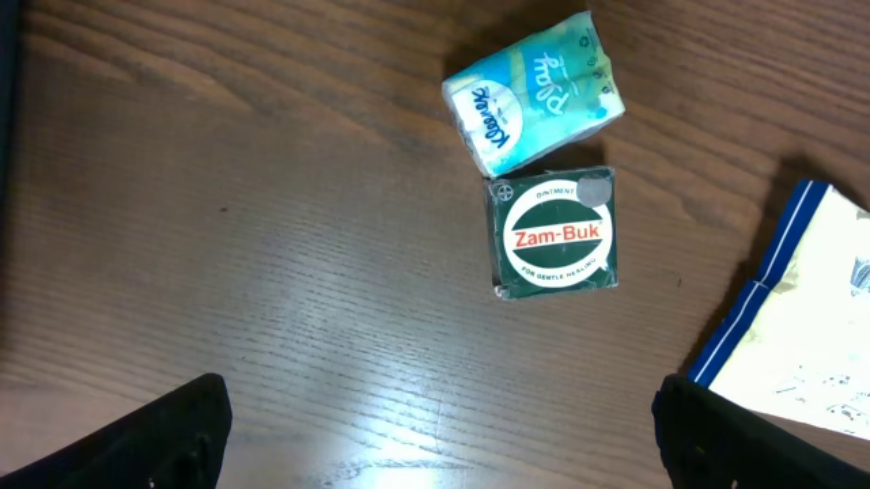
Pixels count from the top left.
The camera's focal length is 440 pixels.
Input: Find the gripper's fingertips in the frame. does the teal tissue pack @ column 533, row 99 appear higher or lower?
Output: higher
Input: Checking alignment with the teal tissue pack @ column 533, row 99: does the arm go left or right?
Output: right
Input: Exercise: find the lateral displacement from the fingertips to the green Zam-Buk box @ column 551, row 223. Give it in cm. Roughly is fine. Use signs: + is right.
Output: 6
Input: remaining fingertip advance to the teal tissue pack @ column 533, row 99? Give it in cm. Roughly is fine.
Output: 14
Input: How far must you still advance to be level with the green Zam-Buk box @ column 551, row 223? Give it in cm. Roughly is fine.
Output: 13
